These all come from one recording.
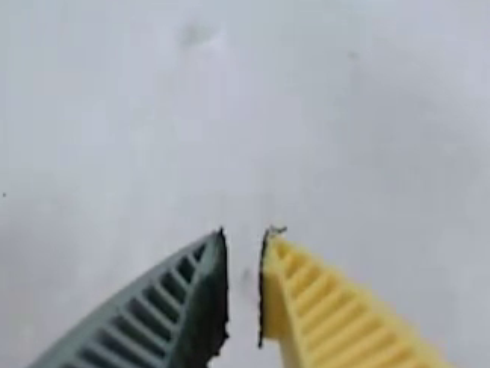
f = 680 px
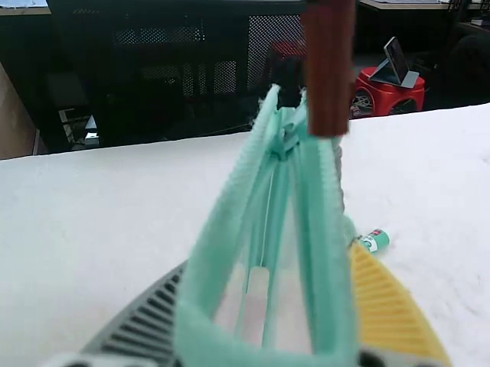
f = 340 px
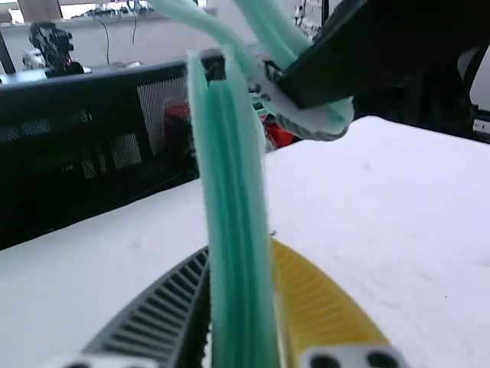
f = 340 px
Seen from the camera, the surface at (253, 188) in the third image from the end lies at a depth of 26.8 centimeters.
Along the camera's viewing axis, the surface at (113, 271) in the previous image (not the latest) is 33.1 centimeters out.
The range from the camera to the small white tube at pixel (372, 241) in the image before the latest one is 35.2 centimeters.
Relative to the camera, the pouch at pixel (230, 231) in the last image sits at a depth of 10.2 centimeters.
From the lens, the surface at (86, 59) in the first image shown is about 28.7 centimeters away.
